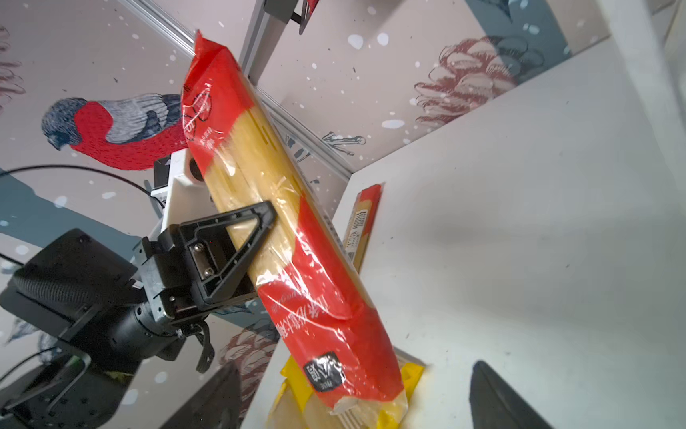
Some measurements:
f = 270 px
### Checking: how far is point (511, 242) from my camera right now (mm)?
316mm

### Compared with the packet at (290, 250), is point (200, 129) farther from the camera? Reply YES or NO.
YES

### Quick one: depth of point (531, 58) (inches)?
17.4in

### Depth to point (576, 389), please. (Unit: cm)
20.6cm

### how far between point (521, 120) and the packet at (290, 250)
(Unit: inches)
16.1in

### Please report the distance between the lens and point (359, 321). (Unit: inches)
6.7in

